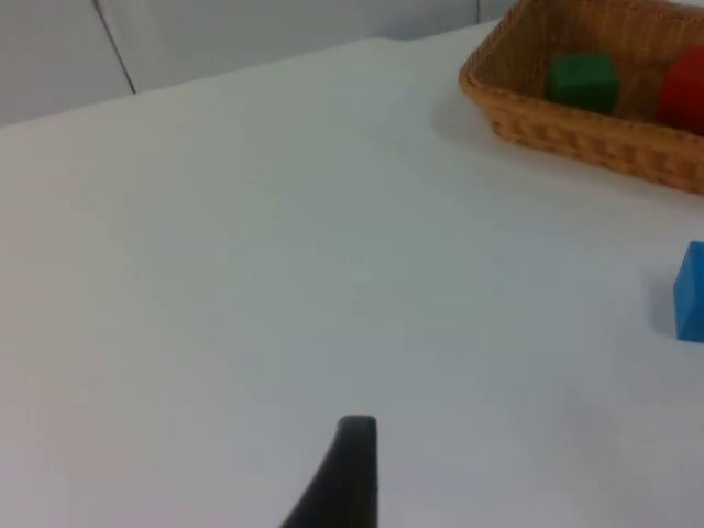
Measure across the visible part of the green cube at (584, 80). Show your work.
Real size ≈ 5.8 cm
Edge pixels: (548, 75), (619, 85)
Size in pixels = √((619 − 548)² + (85 − 75)²) = 72 px
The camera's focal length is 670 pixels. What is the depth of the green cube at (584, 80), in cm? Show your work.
Depth = focal length × real size / size in pixels = 670 × 5.8 / 72 = 54.0 cm
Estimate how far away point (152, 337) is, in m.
0.518
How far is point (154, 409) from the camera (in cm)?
47.6
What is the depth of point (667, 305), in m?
0.485
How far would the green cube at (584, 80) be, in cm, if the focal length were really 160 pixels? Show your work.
Depth = focal length × real size / size in pixels = 160 × 5.8 / 72 = 12.9 cm
